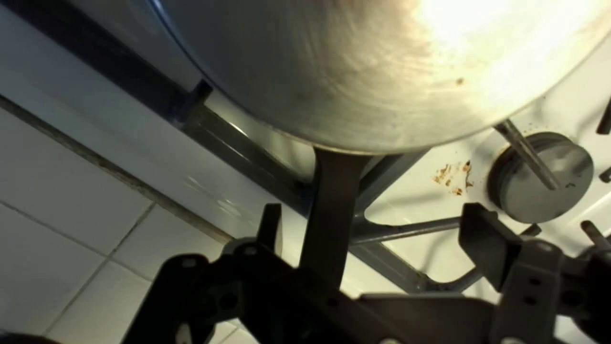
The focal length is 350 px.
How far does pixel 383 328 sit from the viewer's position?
0.243 ft

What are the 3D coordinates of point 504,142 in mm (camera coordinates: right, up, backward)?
(145, 24, -258)

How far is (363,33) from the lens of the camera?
0.342ft

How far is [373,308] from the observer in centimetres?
9.1

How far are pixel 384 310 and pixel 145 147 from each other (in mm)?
175

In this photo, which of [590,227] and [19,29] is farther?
[590,227]

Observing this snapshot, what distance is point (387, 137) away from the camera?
0.123 m

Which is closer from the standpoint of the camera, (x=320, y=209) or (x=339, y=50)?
(x=339, y=50)

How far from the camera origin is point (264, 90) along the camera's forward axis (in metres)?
0.116

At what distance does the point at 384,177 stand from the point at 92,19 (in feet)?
0.623

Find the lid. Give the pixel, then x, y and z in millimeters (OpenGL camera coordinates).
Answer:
(358, 81), at (16, 30, -112)

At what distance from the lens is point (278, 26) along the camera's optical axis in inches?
4.14

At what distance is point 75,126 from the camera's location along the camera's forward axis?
7.85 inches

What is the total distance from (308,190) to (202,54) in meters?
0.138

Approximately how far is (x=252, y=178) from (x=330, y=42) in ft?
0.443

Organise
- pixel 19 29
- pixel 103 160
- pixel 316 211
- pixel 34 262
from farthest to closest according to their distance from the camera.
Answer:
1. pixel 34 262
2. pixel 103 160
3. pixel 19 29
4. pixel 316 211

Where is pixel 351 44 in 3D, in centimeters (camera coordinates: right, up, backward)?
(1.3, 4.0, -10.6)

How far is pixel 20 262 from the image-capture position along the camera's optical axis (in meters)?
0.235
